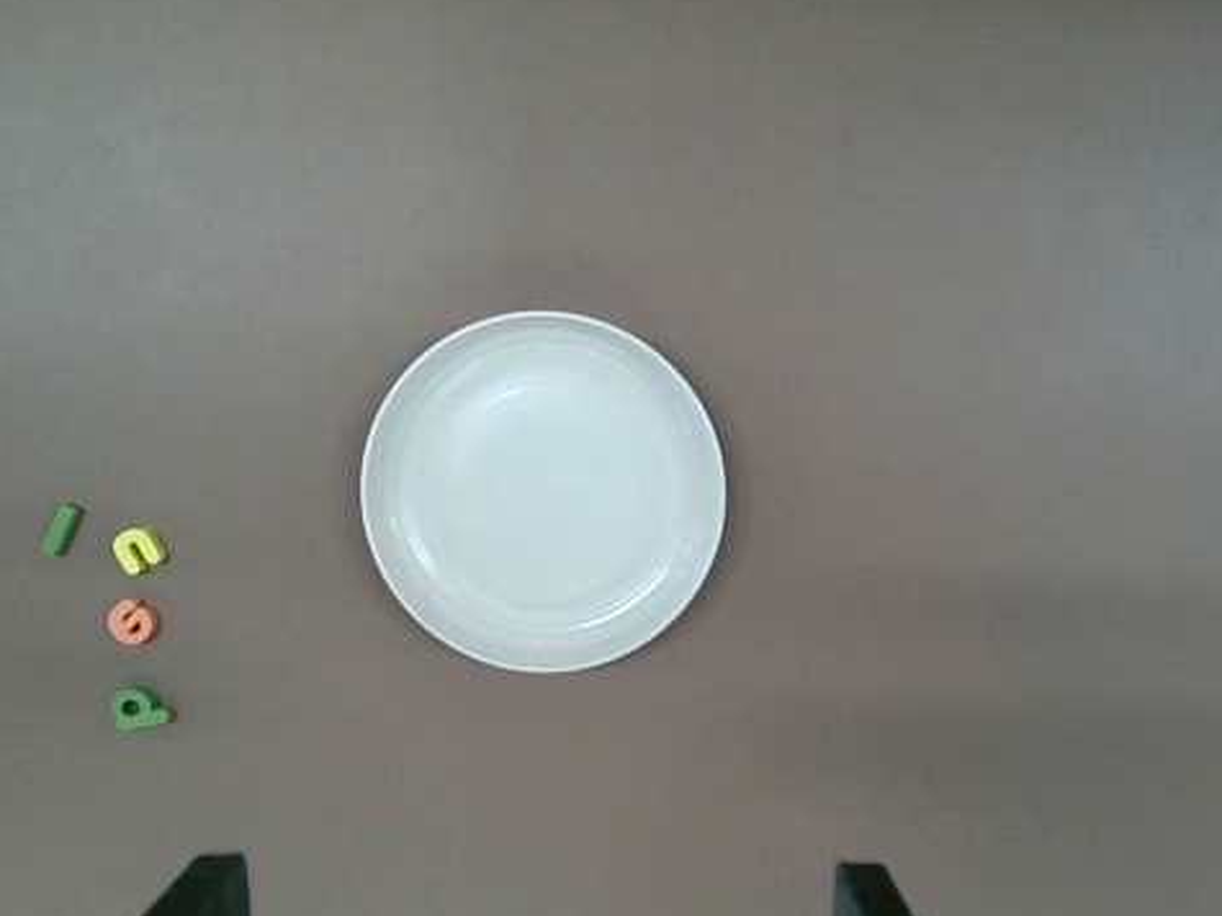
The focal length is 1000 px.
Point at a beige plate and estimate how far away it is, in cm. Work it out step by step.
Location: (546, 492)
Endpoints: (361, 492), (726, 492)
Span in the image = 726 - 361 = 365 px
True span ≈ 19.9 cm
Depth = focal length × true span / span in the image = 1000 × 19.9 / 365 = 54.5 cm
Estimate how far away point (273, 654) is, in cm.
58.6
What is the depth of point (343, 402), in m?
0.56
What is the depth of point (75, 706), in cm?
59.5
